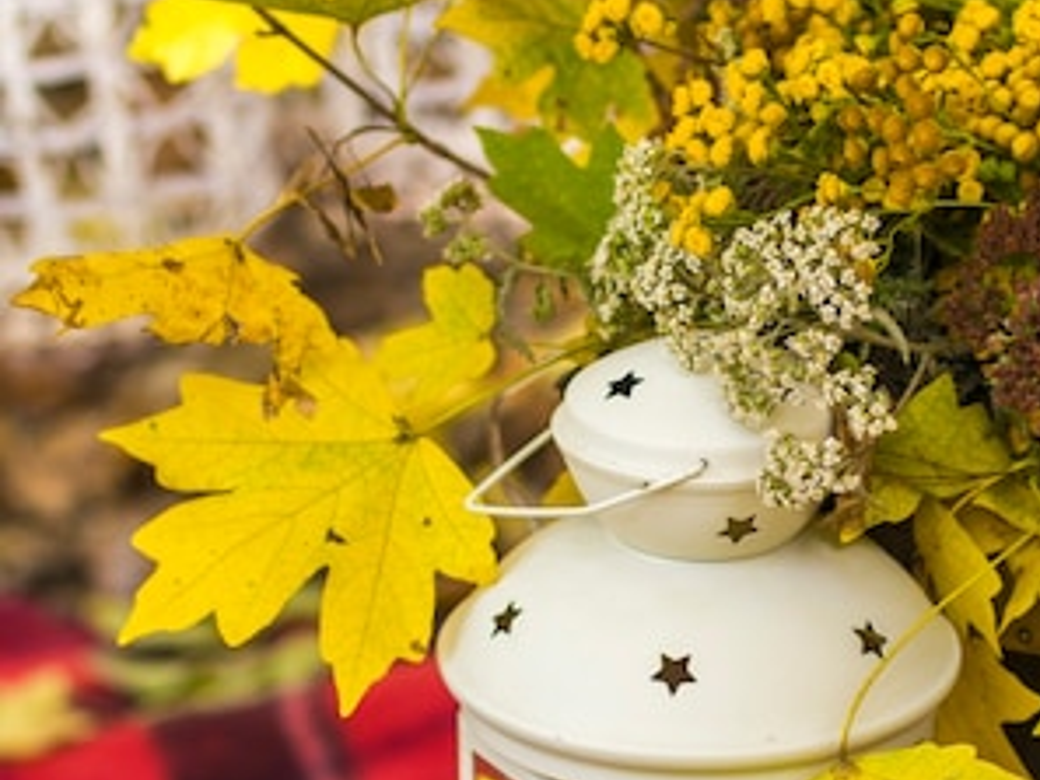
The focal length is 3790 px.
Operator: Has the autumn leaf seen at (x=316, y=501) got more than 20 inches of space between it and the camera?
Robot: Yes.
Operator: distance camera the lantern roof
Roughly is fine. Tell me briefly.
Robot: 36 inches, roughly.
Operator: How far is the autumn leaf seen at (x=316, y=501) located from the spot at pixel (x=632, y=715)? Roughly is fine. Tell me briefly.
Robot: It comes to 4 inches.
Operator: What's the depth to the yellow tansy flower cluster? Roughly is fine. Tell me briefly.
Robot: About 36 inches.
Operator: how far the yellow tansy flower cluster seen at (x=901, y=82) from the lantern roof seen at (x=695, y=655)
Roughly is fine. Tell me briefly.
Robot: 6 inches or so.
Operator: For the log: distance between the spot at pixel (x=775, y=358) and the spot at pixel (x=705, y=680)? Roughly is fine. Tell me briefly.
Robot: Around 3 inches, point to point.
